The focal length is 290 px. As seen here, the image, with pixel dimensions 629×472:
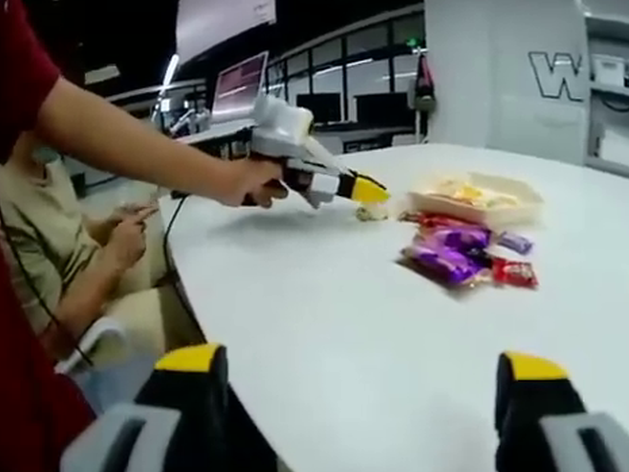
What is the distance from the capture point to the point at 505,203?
31.0 cm

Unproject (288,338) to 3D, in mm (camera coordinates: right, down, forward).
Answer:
(-19, 68, 181)

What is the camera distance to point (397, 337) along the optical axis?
0.170 metres

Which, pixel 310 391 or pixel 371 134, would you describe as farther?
pixel 371 134

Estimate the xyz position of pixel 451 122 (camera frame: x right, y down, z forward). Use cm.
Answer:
(124.3, -105.5, 225.2)

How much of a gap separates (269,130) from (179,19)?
1058 mm

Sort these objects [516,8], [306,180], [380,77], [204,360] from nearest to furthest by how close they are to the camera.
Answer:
[204,360]
[306,180]
[516,8]
[380,77]

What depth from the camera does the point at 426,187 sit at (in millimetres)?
430

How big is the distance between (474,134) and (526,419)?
266.6 cm

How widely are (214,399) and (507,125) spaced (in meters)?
1.398

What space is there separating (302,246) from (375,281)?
0.103 metres

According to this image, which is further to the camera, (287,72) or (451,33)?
(287,72)

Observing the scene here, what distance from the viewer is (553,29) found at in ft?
4.024

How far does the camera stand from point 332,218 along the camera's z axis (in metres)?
0.381

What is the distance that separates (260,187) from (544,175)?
70.5 cm

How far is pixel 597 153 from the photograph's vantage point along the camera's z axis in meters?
1.260

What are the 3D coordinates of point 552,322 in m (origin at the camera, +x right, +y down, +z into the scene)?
(0.167, 0.067, 0.144)

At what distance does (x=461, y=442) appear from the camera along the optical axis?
9.3cm

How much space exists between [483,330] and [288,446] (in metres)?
0.141

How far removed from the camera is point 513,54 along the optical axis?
1.627 meters

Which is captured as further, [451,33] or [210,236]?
[451,33]

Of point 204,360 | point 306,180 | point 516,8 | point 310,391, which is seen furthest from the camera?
point 516,8

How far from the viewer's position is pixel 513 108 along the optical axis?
94.2cm
